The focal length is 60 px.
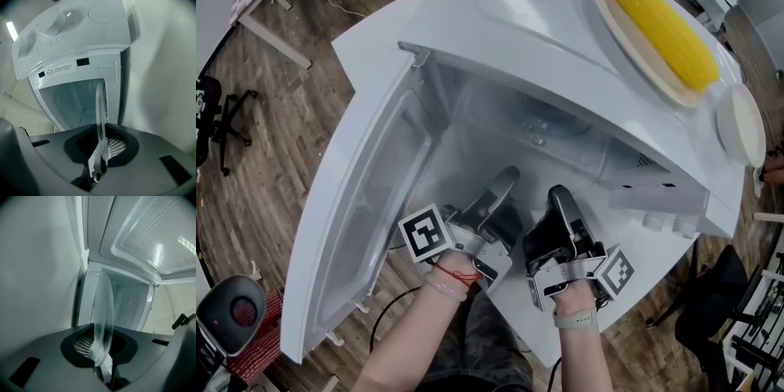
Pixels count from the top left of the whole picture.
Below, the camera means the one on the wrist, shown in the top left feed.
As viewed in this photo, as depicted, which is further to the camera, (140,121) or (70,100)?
(70,100)

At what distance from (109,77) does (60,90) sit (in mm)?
239

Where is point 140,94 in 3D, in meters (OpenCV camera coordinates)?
(0.064, -0.005, 0.074)

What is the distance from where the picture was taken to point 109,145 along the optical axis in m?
0.092

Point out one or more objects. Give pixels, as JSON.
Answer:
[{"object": "control knobs", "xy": [51, 25]}]

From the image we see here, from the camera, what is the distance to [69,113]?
29.7cm

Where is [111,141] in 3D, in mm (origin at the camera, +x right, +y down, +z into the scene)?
(23, 76, 86)

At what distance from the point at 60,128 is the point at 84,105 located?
0.278 m

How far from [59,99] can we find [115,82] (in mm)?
241

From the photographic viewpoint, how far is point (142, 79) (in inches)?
2.54

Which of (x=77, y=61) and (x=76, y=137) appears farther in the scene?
(x=77, y=61)

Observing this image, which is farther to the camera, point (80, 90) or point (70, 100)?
point (80, 90)

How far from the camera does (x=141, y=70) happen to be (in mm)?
63

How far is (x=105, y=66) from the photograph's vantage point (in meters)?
0.091

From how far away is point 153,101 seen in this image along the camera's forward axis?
49 mm

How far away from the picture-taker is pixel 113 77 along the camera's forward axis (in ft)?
0.328

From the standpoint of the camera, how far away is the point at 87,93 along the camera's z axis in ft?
1.352

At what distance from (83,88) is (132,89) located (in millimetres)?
346
